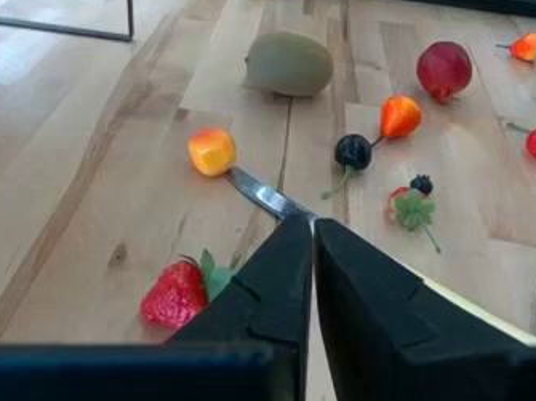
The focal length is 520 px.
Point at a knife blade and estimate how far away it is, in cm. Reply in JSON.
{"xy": [263, 195], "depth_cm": 32.8}
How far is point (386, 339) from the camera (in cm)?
6.2
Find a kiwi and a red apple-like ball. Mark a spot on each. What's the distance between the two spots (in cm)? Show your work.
Kiwi: pixel (287, 59), depth ~ 41.4 cm
Red apple-like ball: pixel (444, 63), depth ~ 44.1 cm
Offset in the image plane ~ 13.5 cm
Depth offset = 44.1 - 41.4 = 2.7 cm
Distance = sqrt(offset in the image plane**2 + depth offset**2) = sqrt(13.5**2 + 2.7**2) = 13.8 cm
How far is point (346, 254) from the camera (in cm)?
8.6
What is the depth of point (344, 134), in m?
0.398
